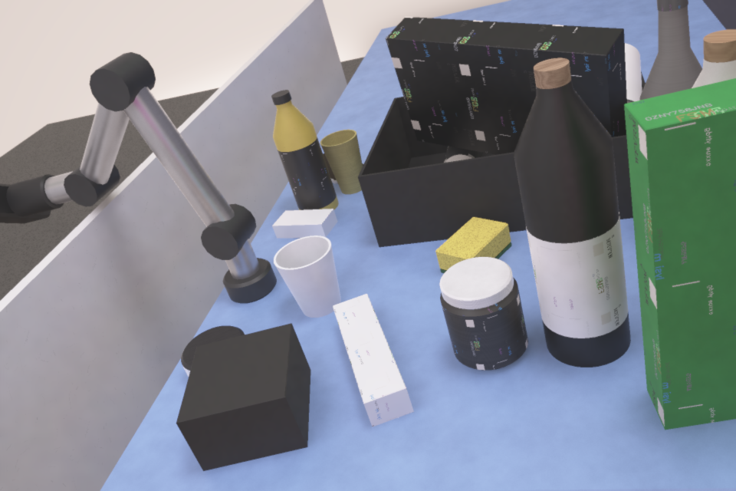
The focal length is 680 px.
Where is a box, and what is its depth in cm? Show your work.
Position in the image: (247, 398)
Endpoints: (179, 414), (310, 382)
Span in the image = √((310 - 179)² + (414 - 382)²) = 135 px
Physical span ≈ 15.1 cm
Depth = focal length · physical span / span in the image = 680 · 15.1 / 135 = 76.1 cm
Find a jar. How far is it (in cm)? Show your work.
Position in the image: (484, 313)
Endpoints: (470, 259), (498, 368)
Span in the image = √((498 - 470)² + (368 - 259)²) = 113 px
Physical span ≈ 12.0 cm
Depth = focal length · physical span / span in the image = 680 · 12.0 / 113 = 72.2 cm
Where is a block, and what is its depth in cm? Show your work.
Position in the image: (304, 223)
Endpoints: (273, 225), (336, 222)
Span in the image = √((336 - 273)² + (225 - 222)²) = 63 px
Physical span ≈ 10.5 cm
Depth = focal length · physical span / span in the image = 680 · 10.5 / 63 = 113.3 cm
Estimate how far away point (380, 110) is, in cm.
153.5
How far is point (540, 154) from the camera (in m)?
0.60
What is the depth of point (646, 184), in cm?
49.8
